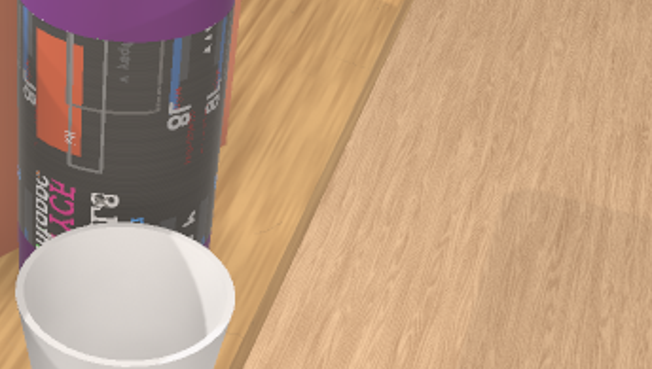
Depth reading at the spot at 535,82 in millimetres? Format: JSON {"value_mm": 2625}
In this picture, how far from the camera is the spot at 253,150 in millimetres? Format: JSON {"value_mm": 710}
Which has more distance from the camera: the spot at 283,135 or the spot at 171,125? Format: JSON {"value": "spot at 283,135"}
